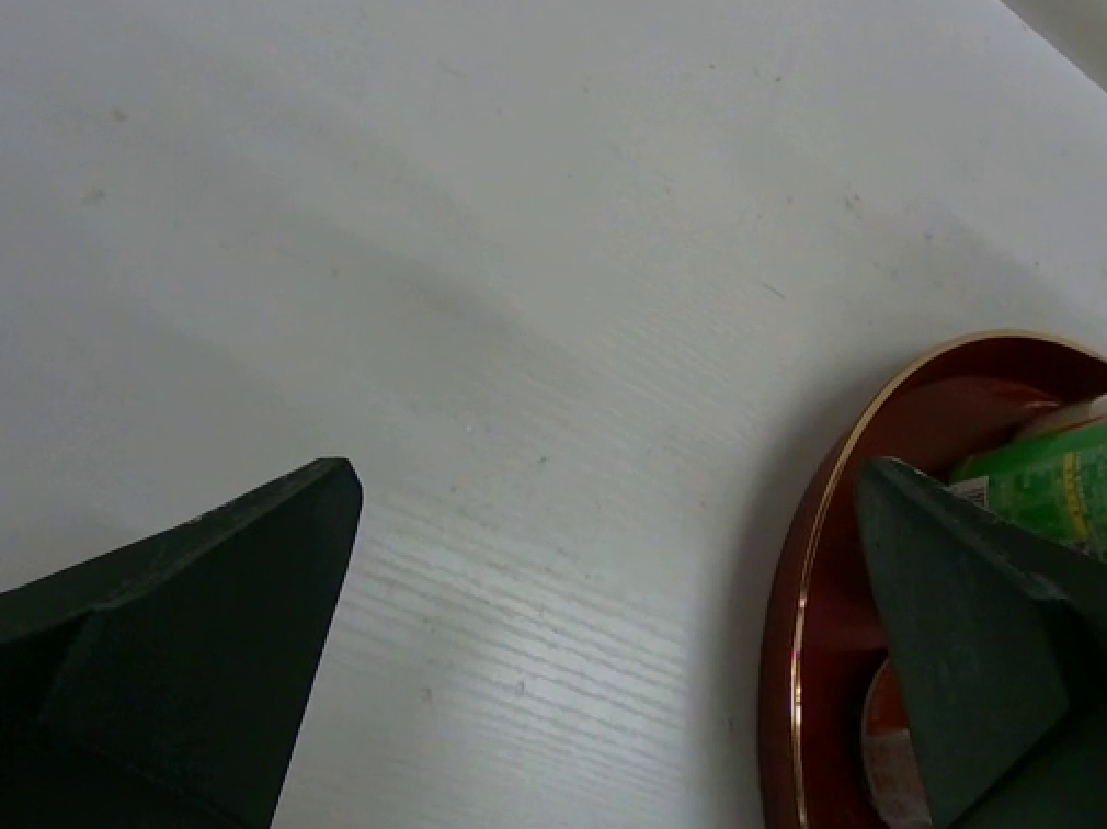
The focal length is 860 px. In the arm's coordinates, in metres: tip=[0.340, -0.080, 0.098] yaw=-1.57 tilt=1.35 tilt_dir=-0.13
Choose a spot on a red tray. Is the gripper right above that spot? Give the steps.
Red tray: at (965, 393)
Spot straight below the gripper: (438, 570)
Gap right in the picture ≈ 0.201 m
Gap up in the picture ≈ 0.089 m
Picture right, in the arm's axes = (cos(yaw), sin(yaw)) = (cos(-1.57), sin(-1.57)) = (0.001, -1.000)
Picture up, in the arm's axes = (-sin(yaw), cos(yaw)) = (1.000, 0.001)
Move = gap right × picture right + gap up × picture up = 0.201 × (0.001, -1.000) + 0.089 × (1.000, 0.001) = (0.089, -0.201) m
Goal = tip + move = (0.340, -0.080) + (0.089, -0.201) = (0.429, -0.281) m
Distance to move = √(0.089² + (-0.201)²) = 0.220 m
Lined up (within 0.02 m)? 0.220 ≥ 0.02, so no
